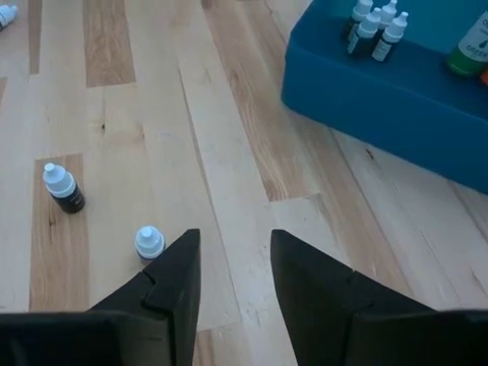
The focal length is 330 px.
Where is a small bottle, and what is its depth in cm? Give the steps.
Location: (62, 186)
Edge pixels: (50, 194), (74, 180)
Apparent size = √((74 − 50)² + (194 − 180)²) = 28 px
Real size ≈ 1.7 cm
Depth = focal length × real size / apparent size = 330 × 1.7 / 28 = 20.0 cm
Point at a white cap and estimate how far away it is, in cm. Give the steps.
Location: (149, 240)
Edge pixels: (135, 242), (164, 242)
Apparent size = 164 − 135 = 29 px
Real size ≈ 1.7 cm
Depth = focal length × real size / apparent size = 330 × 1.7 / 29 = 19.3 cm
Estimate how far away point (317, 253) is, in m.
0.085
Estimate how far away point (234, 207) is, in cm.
25.4
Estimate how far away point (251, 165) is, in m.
0.275
